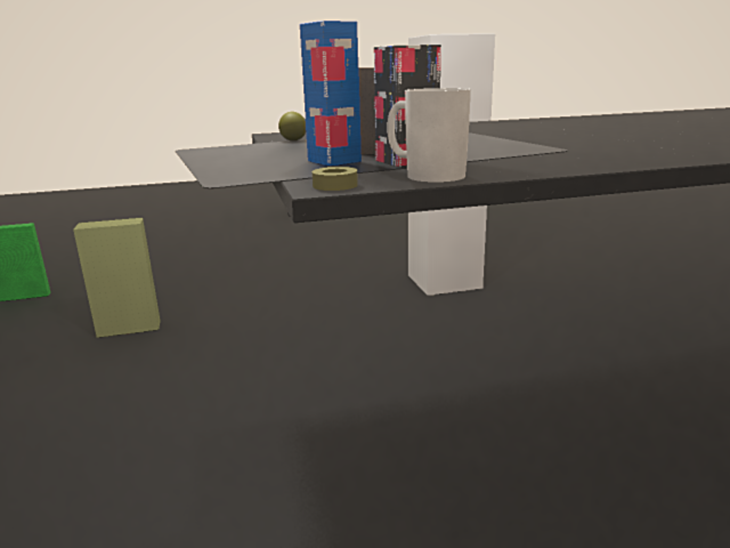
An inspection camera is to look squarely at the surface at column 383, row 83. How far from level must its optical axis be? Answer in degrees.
0
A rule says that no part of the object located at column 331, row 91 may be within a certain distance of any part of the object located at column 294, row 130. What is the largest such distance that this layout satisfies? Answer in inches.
8.7
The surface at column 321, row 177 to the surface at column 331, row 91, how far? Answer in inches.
7.5
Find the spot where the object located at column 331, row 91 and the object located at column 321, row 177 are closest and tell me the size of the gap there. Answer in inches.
4.3
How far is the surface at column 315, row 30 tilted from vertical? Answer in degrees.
0
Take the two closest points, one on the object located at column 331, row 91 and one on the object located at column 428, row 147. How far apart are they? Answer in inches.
3.4
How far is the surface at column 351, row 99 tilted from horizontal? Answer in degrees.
90
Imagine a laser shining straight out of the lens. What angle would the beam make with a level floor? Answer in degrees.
20
